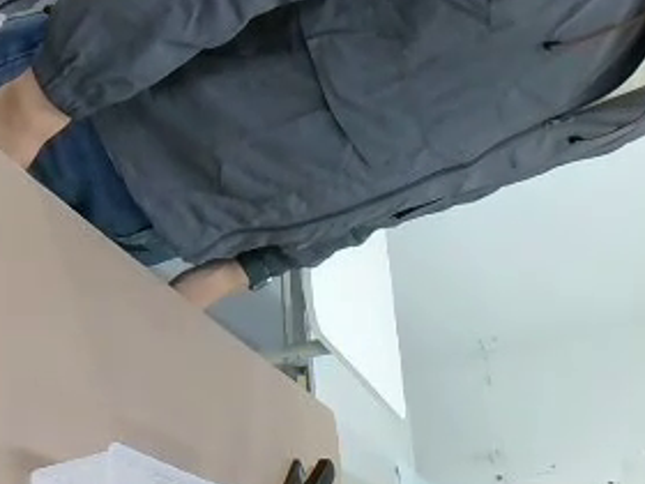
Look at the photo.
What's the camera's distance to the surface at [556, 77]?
About 70.8 cm
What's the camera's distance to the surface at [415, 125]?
About 73.3 cm
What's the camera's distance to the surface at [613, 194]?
About 301.2 cm
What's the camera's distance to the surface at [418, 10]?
About 66.7 cm
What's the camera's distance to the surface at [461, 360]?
About 374.2 cm
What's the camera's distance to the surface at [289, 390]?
About 108.0 cm
